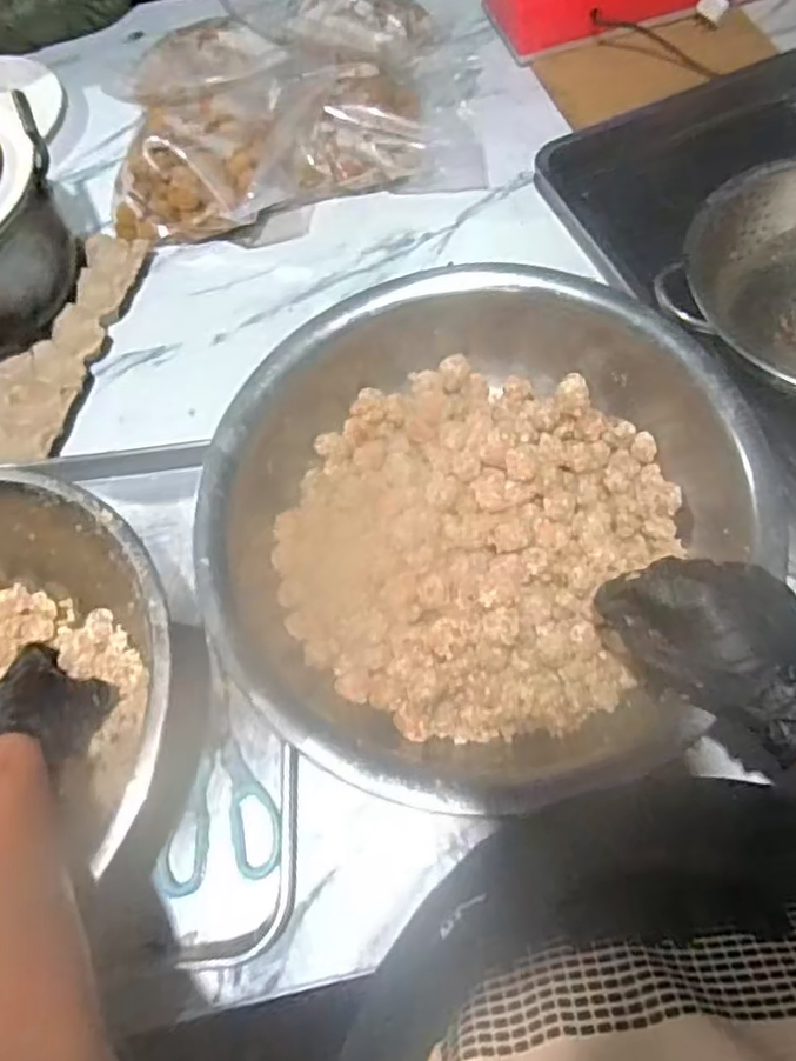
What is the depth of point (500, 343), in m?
0.530
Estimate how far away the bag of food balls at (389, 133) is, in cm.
86.6
